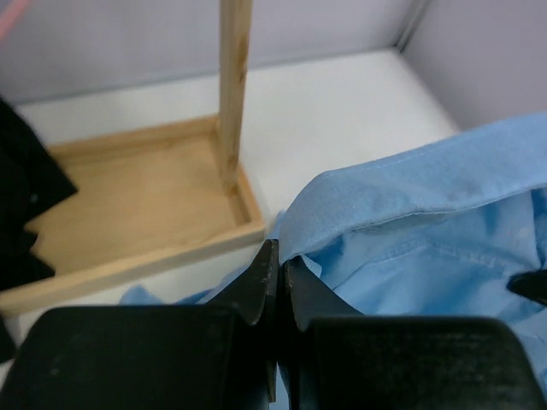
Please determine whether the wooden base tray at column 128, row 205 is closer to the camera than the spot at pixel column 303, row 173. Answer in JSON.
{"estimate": true}

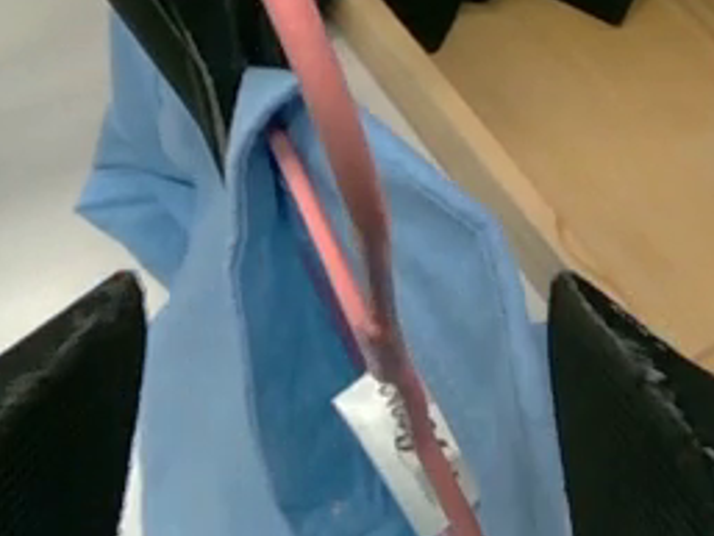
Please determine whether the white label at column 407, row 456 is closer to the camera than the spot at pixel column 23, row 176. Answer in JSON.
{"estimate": true}

